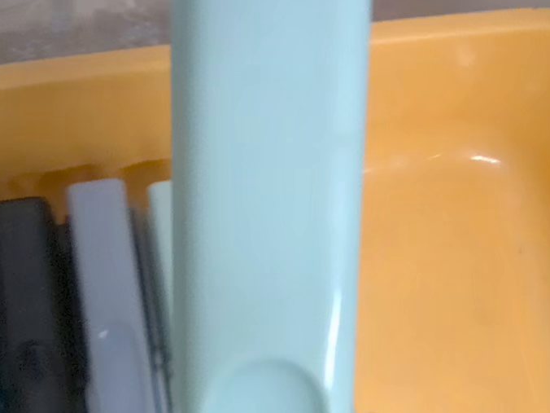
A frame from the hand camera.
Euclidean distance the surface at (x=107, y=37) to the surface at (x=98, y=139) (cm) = 7.8
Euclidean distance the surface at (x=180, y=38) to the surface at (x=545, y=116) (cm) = 20.6
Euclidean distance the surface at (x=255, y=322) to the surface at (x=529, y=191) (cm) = 22.8
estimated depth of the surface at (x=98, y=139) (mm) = 191
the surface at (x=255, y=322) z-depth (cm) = 6.1
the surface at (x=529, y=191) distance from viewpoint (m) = 0.255
